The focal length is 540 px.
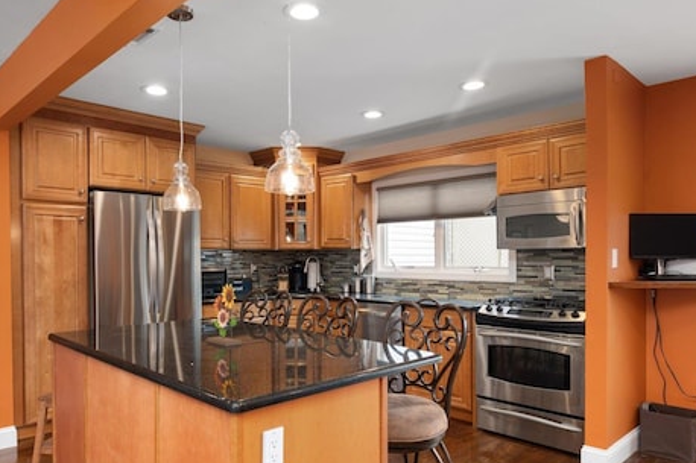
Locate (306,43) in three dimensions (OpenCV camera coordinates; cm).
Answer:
(-24, -102, 296)

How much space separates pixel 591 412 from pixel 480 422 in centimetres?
91

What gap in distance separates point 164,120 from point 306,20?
2121mm

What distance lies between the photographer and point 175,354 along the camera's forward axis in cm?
202

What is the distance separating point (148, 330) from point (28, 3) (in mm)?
1651

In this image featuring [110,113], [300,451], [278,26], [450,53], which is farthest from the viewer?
[110,113]

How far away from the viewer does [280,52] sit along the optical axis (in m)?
3.07

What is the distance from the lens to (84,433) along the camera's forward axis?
221 centimetres

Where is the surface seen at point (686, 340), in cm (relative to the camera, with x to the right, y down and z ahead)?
(224, 74, 375)

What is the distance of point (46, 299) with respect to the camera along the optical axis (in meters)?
3.61

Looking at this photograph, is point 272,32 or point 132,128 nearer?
point 272,32

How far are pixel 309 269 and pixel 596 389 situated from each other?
3219 mm

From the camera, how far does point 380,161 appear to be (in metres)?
5.09

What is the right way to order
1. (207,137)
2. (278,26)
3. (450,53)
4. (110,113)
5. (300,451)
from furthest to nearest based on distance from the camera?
(207,137) → (110,113) → (450,53) → (278,26) → (300,451)

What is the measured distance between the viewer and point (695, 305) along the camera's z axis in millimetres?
3713

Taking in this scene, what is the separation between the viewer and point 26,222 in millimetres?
3552

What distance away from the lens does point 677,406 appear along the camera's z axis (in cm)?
376

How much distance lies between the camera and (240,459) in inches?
56.1

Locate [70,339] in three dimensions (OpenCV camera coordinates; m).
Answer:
(-1.25, 0.48, 2.28)

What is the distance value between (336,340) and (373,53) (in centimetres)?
170

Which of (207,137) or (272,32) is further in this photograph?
(207,137)

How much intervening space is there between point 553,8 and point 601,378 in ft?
6.90

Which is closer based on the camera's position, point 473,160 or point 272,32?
point 272,32
